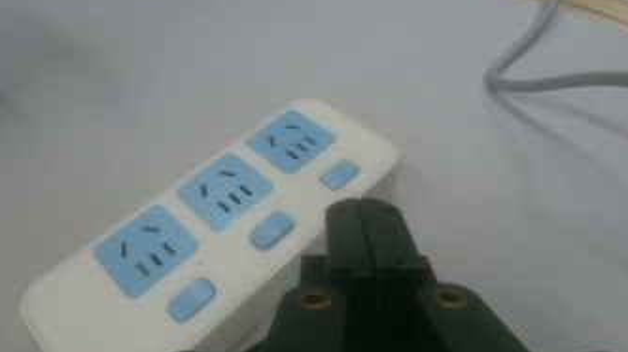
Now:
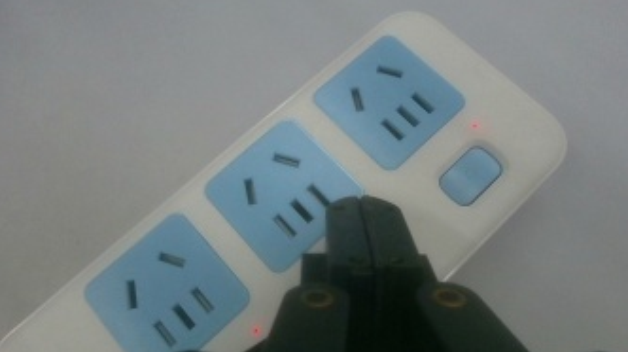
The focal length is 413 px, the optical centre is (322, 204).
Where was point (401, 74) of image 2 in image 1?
[299, 128]
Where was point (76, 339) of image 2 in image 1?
[84, 277]
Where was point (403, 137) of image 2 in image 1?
[298, 158]
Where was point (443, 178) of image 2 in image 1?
[322, 177]
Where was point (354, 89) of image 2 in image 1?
[270, 137]
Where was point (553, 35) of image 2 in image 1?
[409, 114]
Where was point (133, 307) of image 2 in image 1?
[124, 256]
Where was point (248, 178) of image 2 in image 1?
[203, 184]
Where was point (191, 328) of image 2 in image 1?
[160, 265]
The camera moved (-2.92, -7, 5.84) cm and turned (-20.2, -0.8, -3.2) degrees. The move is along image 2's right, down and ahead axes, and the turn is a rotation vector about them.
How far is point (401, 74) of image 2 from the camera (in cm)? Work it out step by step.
Same point in image 1: (299, 128)
Lens distortion: small
Corrected for the turn = (299, 128) rotated by (20.2, 0.8, 3.2) degrees = (311, -42)
Shift in y = -42 - 74 = -116 px
Pixels from centre = -42 - 204 = -246 px
Depth = (focal length * move down - pixels from centre * move ahead) / shift = (413 * (-7) - (-246) * 5.84) / (-116) = (-2891 - (-1436.64)) / (-116) = -1454.36 / (-116) = 12.5 cm
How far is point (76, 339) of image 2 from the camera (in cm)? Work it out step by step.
Same point in image 1: (84, 277)
Lens distortion: small
Corrected for the turn = (84, 277) rotated by (20.2, 0.8, 3.2) degrees = (91, 117)
Shift in y = 117 - 339 = -222 px
Pixels from centre = 117 - 204 = -87 px
Depth = (focal length * move down - pixels from centre * move ahead) / shift = (413 * (-7) - (-87) * 5.84) / (-222) = (-2891 - (-508.08)) / (-222) = -2382.92 / (-222) = 10.7 cm
